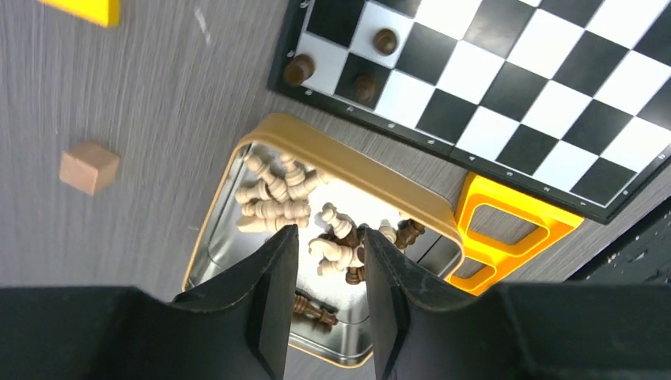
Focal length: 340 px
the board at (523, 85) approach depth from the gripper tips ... 11.4 cm
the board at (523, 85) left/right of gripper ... right
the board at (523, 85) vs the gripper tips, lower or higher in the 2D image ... higher
